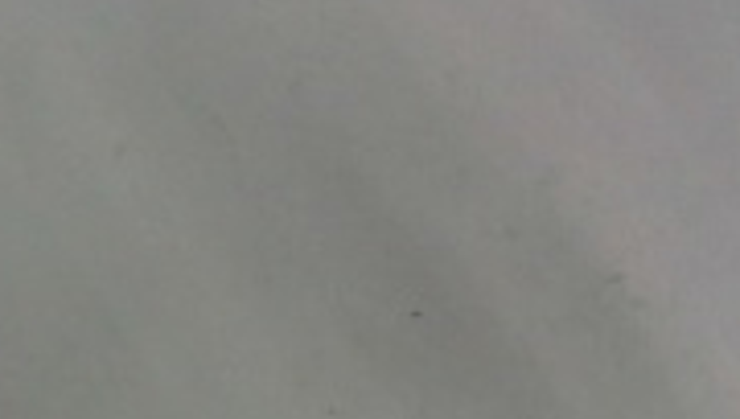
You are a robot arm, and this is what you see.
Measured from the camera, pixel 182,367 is 17.6 centimetres away.
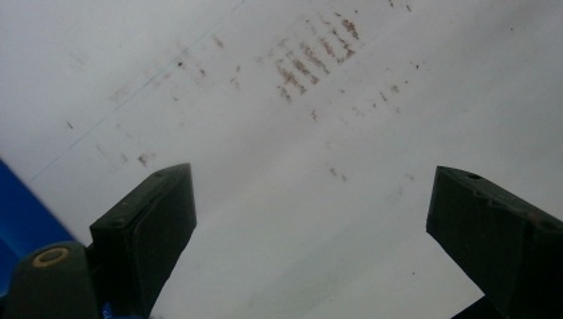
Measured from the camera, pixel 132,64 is 20.6 centimetres away.
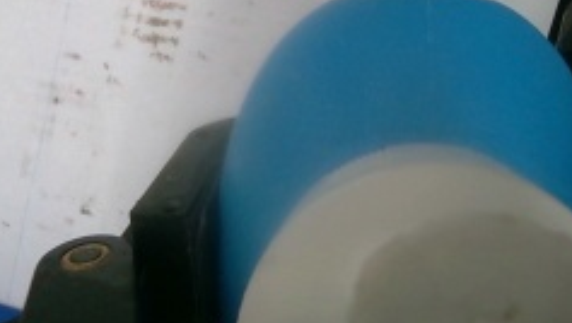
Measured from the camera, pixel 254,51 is 33.1 centimetres away.
